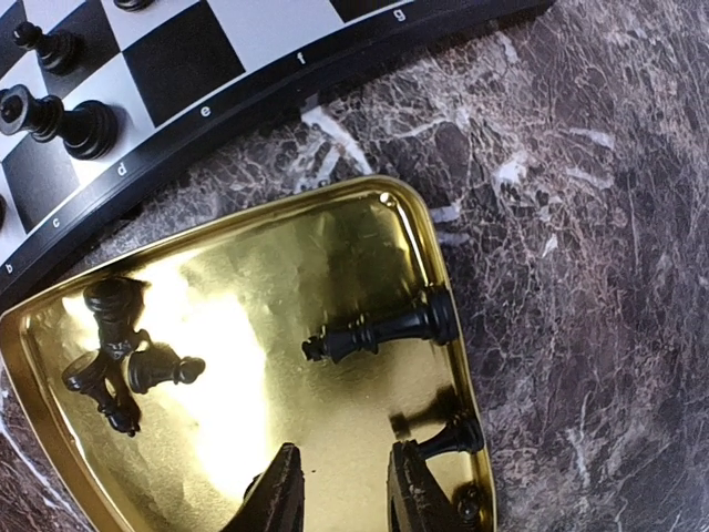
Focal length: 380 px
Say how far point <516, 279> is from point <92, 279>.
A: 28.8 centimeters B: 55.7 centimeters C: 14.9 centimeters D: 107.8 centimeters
C
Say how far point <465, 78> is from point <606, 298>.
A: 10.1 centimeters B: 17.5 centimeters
A
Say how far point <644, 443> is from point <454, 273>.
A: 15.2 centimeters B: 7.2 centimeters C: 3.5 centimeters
A
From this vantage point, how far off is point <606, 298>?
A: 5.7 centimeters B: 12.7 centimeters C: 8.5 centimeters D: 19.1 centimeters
B
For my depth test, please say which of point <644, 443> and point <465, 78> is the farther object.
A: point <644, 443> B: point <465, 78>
A
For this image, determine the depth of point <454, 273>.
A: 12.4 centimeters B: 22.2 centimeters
A
